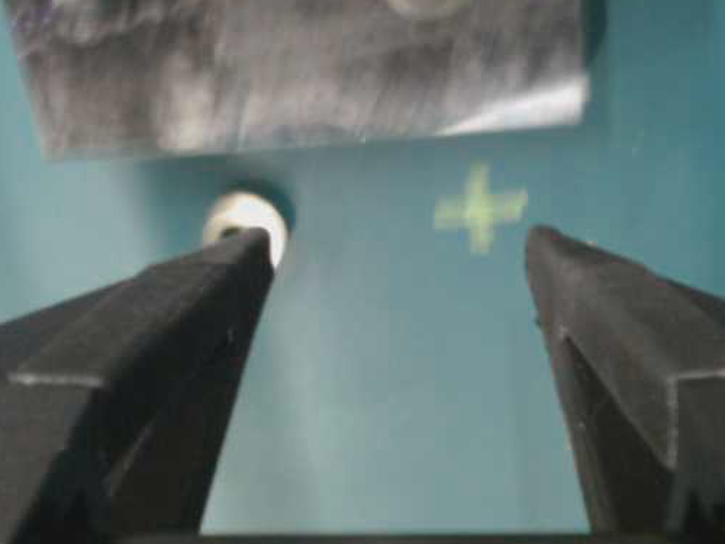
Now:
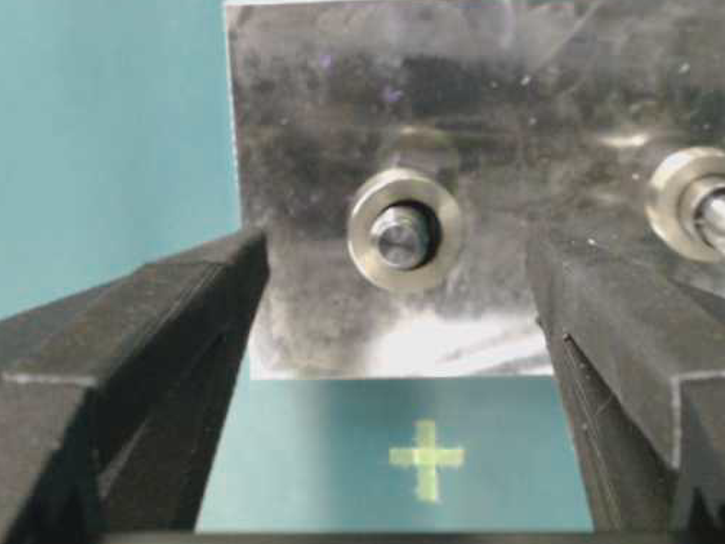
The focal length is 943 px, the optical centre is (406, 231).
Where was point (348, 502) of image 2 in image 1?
hidden
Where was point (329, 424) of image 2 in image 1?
[153, 204]
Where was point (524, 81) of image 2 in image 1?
out of view
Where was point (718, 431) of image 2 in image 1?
on the gripper
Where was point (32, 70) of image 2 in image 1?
out of view
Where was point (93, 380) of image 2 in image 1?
on the gripper
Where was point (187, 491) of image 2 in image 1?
on the gripper
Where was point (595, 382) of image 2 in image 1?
on the gripper
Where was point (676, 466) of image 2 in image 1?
on the gripper
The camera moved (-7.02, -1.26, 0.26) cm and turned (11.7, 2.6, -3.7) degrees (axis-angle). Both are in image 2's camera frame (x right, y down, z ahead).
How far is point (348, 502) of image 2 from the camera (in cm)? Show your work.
In image 1: hidden, so can't triangulate
Depth: about 29.0 cm
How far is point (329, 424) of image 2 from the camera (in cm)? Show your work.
In image 1: (153, 204)
Lens distortion: small
With the camera's turn undone = (153, 204) rotated by (-11.7, -2.6, 3.7) degrees = (99, 381)
Shift in x = 99 - 329 = -230 px
Pixels from centre = 99 - 406 = -307 px
Depth = (focal length * move right - pixels from centre * move ahead) / shift = (943 * (-7.02) - (-307) * 0.26) / (-230) = (-6619.86 - (-79.82)) / (-230) = -6540.04 / (-230) = 28.4 cm
